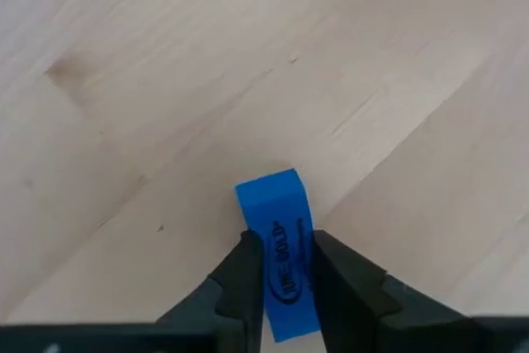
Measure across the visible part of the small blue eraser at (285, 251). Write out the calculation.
Physical size: about 4.6 cm
Opposite edges: (266, 175), (306, 334)
Size in the image = sqrt((306 - 266)^2 + (334 - 175)^2) = 164 px
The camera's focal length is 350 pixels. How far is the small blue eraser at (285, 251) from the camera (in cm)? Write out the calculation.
Distance = focal length * physical size / size in the image = 350 * 4.6 / 164 = 9.8 cm
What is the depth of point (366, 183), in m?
0.104
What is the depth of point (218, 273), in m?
0.078
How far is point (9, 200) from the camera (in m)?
0.101
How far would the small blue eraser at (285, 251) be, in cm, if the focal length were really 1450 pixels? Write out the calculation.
Distance = focal length * physical size / size in the image = 1450 * 4.6 / 164 = 40.7 cm
